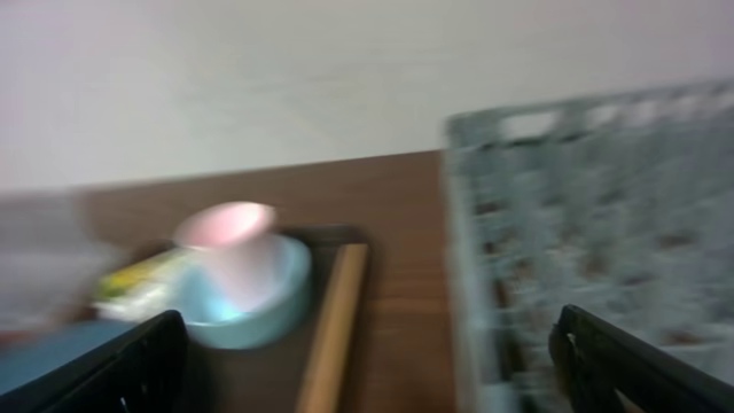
Prompt: Seen from the camera, to align the gripper with the pink cup, should I move the pink cup left or right?
Response: right

Prompt: If an object sitting exactly at the photo's centre swapped places with the pink cup, which way would that object move, right or left?
Response: left

